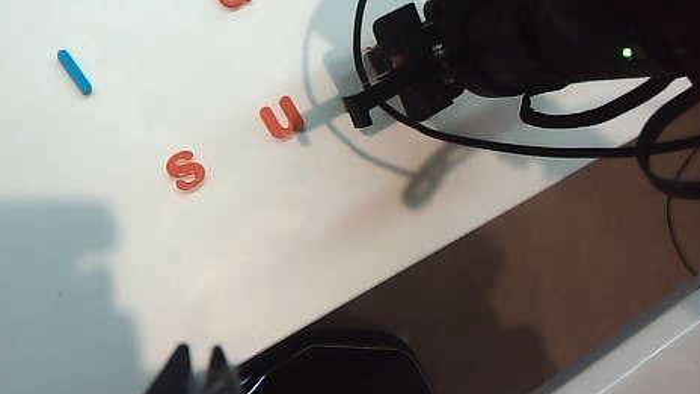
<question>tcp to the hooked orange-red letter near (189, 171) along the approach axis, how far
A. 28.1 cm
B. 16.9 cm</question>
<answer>A</answer>
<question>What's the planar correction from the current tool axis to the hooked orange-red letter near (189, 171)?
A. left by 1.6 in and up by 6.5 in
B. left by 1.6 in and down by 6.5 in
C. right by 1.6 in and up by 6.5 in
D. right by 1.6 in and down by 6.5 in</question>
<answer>B</answer>
